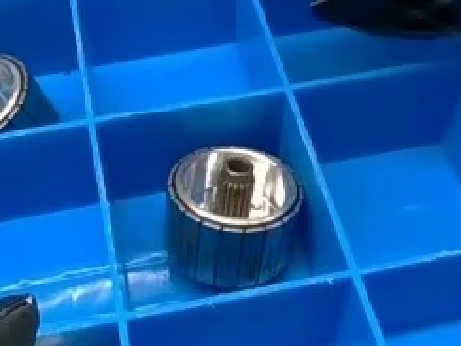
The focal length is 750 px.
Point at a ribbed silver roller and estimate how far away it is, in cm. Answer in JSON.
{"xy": [233, 197], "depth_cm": 18.4}
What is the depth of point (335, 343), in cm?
18.4
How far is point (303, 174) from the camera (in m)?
0.192
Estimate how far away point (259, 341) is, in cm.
17.8
